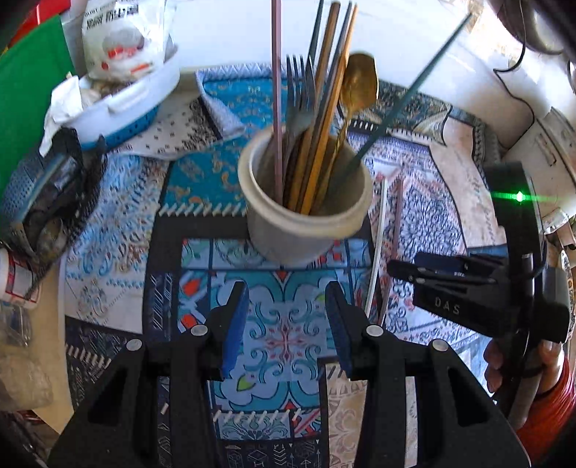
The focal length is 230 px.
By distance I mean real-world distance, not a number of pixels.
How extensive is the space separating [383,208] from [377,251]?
55 mm

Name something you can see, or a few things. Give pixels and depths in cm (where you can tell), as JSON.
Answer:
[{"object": "dark green stick", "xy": [409, 94]}, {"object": "gold spoon", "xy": [359, 83], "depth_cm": 13.2}, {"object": "pink stick", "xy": [276, 86]}, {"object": "fork", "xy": [297, 90], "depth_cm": 13.8}]

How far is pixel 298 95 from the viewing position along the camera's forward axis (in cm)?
13.9

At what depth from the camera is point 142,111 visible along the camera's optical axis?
185mm

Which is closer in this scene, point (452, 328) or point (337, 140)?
point (337, 140)

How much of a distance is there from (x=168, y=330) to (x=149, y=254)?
7.6 centimetres

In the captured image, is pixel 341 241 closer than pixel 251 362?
No

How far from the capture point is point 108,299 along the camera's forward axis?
0.166 m

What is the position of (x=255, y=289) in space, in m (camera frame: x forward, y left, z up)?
(0.196, 0.029, -0.050)

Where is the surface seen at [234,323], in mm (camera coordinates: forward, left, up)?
(88, 22, -38)

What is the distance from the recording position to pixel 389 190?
0.267 m

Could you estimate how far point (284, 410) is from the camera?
15.4cm

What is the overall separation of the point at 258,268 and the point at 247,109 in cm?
23.4

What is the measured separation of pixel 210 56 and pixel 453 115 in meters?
0.470

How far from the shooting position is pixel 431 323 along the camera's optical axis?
0.203m

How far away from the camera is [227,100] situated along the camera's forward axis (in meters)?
0.299

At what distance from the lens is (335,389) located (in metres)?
0.167
